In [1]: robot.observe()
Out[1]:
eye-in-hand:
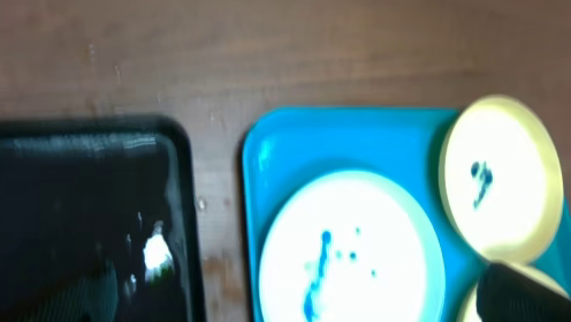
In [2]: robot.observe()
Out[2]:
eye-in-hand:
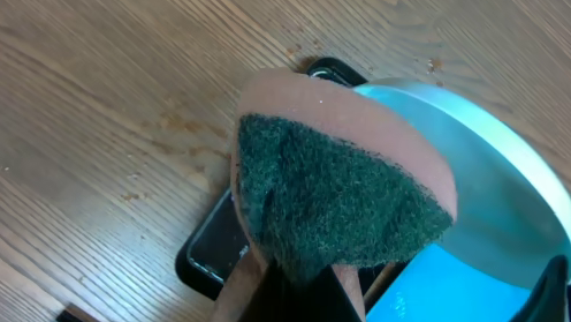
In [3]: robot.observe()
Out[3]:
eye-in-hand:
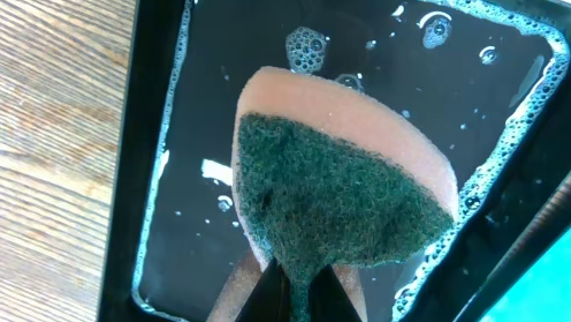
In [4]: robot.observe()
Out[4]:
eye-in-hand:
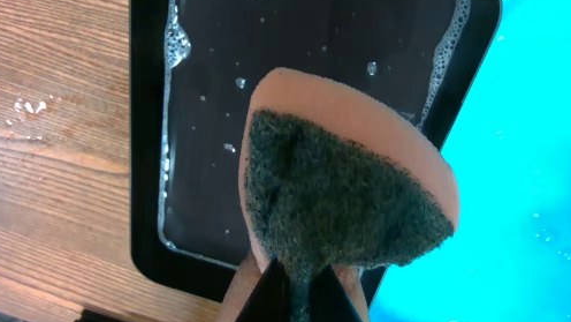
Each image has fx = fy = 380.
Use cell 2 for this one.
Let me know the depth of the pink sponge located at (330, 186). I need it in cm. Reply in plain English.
Its depth is about 8.9 cm.
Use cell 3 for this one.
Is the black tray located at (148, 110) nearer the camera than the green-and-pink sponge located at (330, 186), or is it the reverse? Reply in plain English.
Pretty sure it's the green-and-pink sponge.
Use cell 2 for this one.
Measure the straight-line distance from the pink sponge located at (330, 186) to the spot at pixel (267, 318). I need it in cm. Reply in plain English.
About 3.4 cm apart.
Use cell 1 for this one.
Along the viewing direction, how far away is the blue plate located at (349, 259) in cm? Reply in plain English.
34.9 cm or so.
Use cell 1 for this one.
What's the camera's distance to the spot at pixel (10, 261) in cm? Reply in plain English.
It's about 25.8 cm away.
